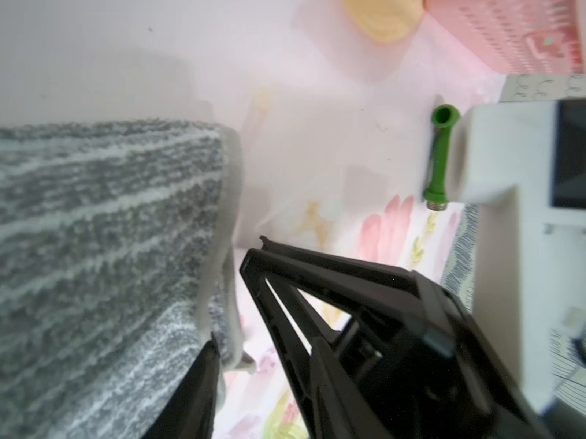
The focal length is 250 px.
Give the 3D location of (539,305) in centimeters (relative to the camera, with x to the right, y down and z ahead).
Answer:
(8.3, 2.7, 9.4)

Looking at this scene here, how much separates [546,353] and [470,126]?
0.074m

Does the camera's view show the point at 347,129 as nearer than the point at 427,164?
Yes

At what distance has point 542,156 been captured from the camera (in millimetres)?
88

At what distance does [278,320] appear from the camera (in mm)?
123

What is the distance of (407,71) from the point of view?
0.206 m

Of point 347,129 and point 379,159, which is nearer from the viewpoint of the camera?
point 347,129

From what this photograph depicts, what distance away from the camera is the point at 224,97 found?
0.109 m

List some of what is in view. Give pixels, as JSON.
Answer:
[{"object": "square dishcloth", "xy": [70, 246]}]

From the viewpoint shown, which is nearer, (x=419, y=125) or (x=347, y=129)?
(x=347, y=129)

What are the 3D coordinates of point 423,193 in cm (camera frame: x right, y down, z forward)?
(14.7, -2.8, 30.1)

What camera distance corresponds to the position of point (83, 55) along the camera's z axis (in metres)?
0.072

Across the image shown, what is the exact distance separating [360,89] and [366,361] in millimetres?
154

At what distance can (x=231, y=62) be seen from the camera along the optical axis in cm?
10.6

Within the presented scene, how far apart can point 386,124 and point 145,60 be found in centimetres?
17.8

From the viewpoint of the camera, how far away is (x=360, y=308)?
10.2cm

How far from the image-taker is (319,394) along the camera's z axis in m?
0.085

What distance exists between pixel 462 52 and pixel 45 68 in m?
0.332
